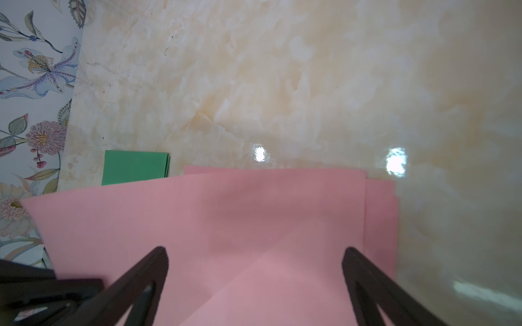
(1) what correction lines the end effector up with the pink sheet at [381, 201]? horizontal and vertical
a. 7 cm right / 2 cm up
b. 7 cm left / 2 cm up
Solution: a. 7 cm right / 2 cm up
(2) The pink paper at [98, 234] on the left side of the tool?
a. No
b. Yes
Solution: b. Yes
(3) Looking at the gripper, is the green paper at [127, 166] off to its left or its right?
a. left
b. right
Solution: a. left
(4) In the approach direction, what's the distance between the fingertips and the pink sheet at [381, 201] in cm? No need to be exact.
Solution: 2 cm.
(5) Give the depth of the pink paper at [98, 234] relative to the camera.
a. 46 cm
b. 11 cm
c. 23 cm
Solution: b. 11 cm
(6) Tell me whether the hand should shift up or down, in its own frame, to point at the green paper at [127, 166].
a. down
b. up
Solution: a. down
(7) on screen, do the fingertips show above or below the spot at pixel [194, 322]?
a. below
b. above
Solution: b. above
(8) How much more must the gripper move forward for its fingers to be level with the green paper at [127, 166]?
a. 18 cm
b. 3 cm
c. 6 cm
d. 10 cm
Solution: a. 18 cm
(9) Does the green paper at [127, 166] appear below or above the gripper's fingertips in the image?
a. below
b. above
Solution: b. above
